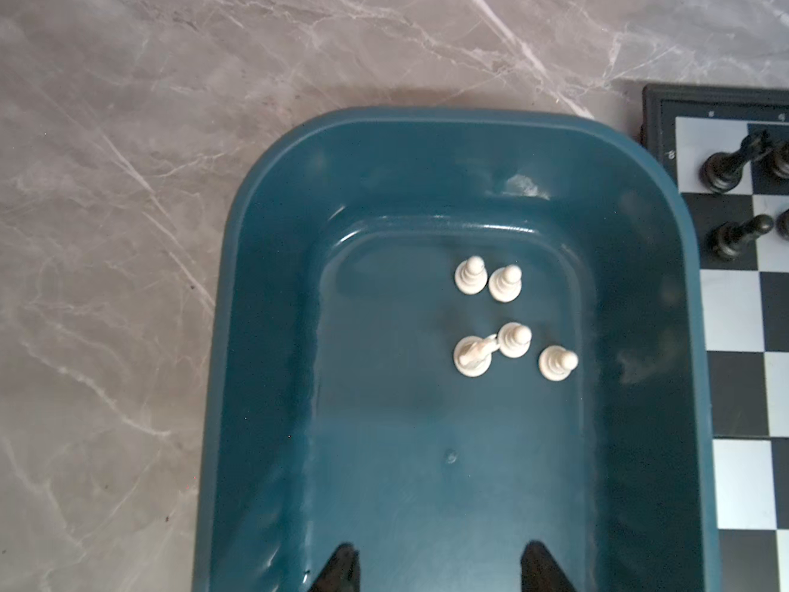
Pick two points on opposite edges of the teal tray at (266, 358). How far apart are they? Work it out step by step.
Actual span ~ 16.5 cm
Edges: (207, 405), (709, 405)
Apparent span = 709 - 207 = 502 px
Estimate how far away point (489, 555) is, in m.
0.186
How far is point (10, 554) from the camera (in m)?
0.183
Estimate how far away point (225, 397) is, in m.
0.130
